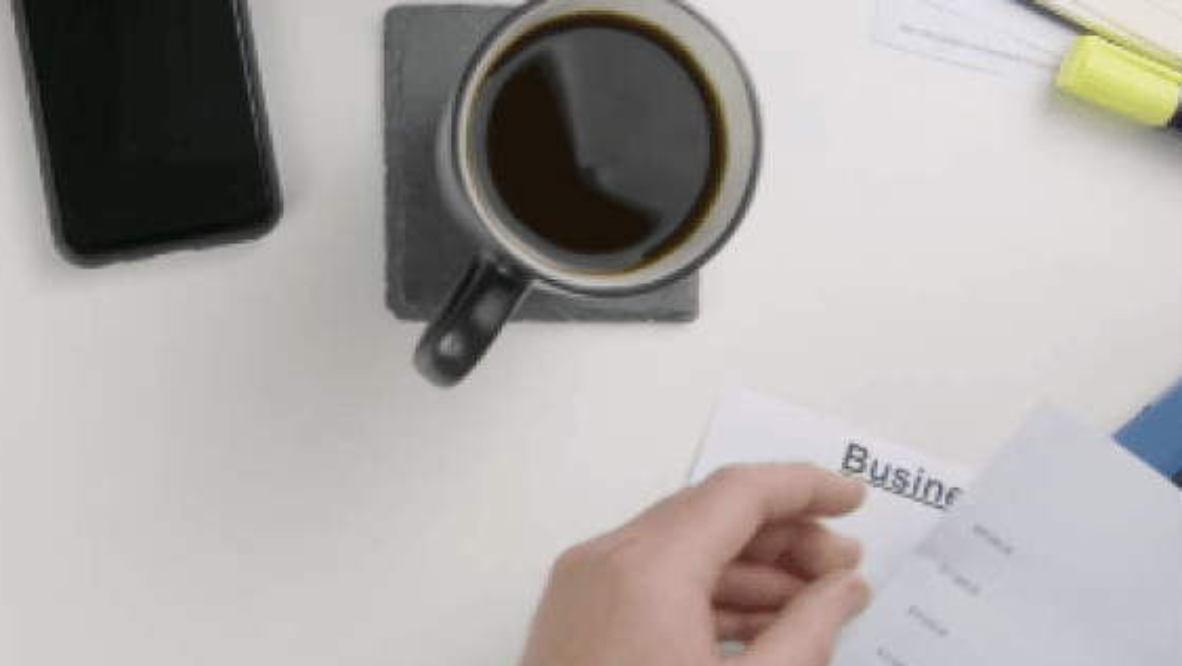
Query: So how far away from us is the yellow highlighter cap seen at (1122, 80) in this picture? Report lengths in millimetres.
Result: Its depth is about 667 millimetres.
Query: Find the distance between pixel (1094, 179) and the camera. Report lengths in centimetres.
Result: I'd estimate 68.6 centimetres.
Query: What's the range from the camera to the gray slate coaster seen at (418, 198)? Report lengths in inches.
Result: Its depth is about 25.8 inches.
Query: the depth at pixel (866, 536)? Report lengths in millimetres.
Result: The depth is 673 millimetres.
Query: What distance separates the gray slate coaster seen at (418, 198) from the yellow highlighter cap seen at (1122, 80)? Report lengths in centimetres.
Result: Estimated: 22.6 centimetres.
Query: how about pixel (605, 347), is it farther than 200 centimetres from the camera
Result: No.
